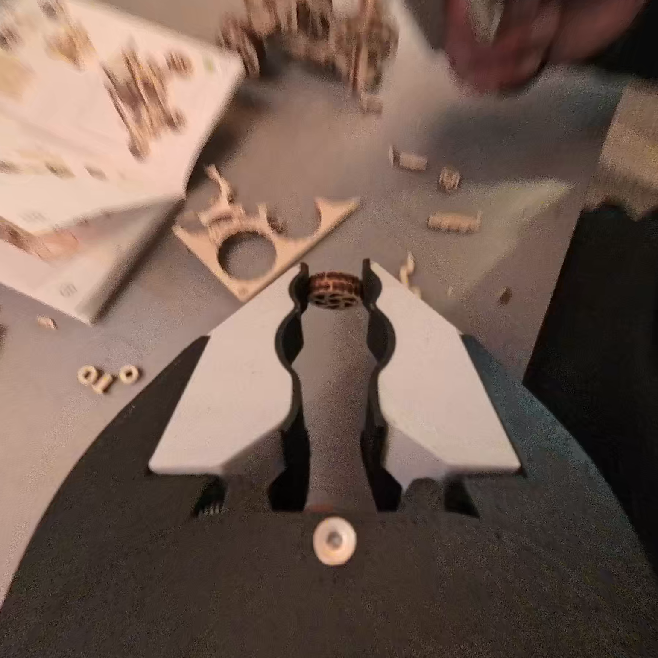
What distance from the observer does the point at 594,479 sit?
62 millimetres

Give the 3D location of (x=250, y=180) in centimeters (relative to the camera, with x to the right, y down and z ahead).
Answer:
(-4.8, -9.3, 20.9)

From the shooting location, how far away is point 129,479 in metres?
0.064

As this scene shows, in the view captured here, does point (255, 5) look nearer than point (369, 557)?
No

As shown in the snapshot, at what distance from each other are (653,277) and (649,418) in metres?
0.073

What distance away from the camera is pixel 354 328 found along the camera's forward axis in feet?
0.629

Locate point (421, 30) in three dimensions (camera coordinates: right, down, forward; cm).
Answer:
(4.1, -13.1, 13.9)

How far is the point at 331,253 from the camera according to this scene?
0.201 m

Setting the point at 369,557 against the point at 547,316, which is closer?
the point at 369,557

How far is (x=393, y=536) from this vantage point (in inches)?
2.05

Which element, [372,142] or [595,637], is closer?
[595,637]

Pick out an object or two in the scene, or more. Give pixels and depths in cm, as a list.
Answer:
- punched-out wooden sheet (264, 243): 19.9 cm
- partly built model (317, 3): 18.8 cm
- small dark-patterned wooden wheel (334, 290): 12.1 cm

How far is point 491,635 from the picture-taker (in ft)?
0.143

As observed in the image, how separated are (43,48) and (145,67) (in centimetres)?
6.6

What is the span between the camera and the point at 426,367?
0.084m

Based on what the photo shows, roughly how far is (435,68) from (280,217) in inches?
6.84

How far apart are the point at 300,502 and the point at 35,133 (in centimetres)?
24.8

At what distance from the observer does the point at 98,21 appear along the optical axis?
202 millimetres
